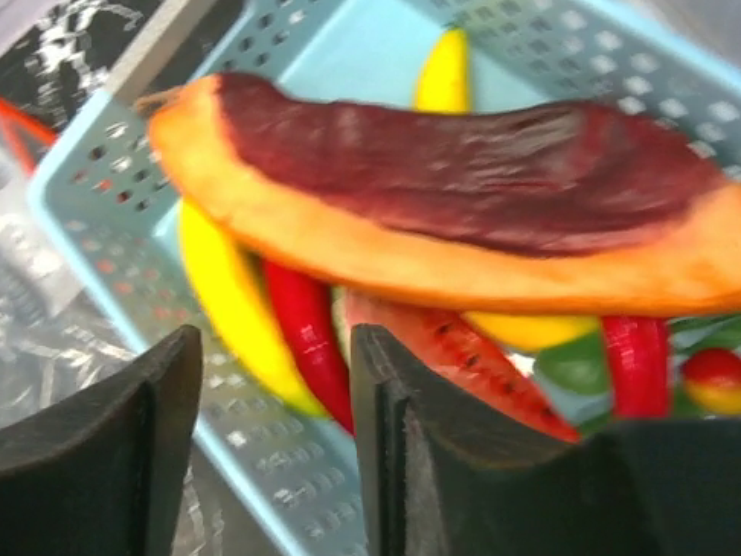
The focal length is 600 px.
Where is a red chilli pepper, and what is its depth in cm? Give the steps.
Pixel: (299, 299)
Edge pixels: (291, 353), (336, 338)
Span in pixels = sqrt((336 - 291)**2 + (353 - 338)**2) = 47 px
True span ~ 2.1 cm
Depth = focal length * true span / span in pixels = 600 * 2.1 / 47 = 26.8 cm
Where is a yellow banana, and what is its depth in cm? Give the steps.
Pixel: (221, 276)
Edge pixels: (184, 200), (282, 399)
Span in pixels = sqrt((282 - 184)**2 + (399 - 200)**2) = 222 px
True span ~ 11.1 cm
Depth = focal length * true span / span in pixels = 600 * 11.1 / 222 = 30.0 cm
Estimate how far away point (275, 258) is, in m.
0.25
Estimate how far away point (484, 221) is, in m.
0.21
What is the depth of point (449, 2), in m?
0.27
